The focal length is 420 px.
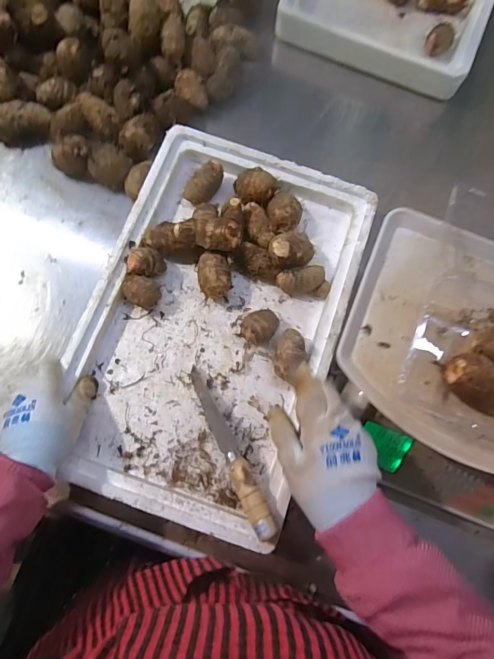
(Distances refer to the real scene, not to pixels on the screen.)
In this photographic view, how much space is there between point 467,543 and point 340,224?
44.1 cm

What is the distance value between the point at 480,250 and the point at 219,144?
0.353 metres

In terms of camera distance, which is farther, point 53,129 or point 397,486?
point 53,129

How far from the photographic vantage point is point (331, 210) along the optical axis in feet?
1.928

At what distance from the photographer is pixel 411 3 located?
679 millimetres

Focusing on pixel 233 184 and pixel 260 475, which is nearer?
pixel 260 475

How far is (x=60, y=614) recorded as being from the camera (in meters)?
0.460

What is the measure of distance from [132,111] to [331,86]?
32.3 centimetres

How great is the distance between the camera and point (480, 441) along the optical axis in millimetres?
419

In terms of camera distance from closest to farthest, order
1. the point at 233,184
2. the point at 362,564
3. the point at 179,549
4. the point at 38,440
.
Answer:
the point at 362,564, the point at 38,440, the point at 179,549, the point at 233,184

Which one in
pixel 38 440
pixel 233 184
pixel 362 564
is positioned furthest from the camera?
pixel 233 184

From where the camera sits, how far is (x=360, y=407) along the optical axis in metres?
0.444

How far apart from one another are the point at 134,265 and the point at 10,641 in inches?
16.68

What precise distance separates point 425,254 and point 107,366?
1.305 ft

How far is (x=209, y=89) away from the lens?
1.991 ft

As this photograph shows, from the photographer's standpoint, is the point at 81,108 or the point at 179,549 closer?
the point at 179,549

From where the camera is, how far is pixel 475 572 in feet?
1.681

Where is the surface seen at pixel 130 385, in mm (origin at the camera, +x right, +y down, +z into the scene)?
(-143, 69, 510)

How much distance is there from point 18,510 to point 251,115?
60.0cm

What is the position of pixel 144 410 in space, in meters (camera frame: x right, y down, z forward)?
(-0.124, 0.098, 0.503)

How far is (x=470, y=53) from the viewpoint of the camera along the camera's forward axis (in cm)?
62.8

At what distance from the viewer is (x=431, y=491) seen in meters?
0.481

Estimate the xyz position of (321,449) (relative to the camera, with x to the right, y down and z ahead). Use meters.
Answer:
(0.063, 0.101, 0.352)
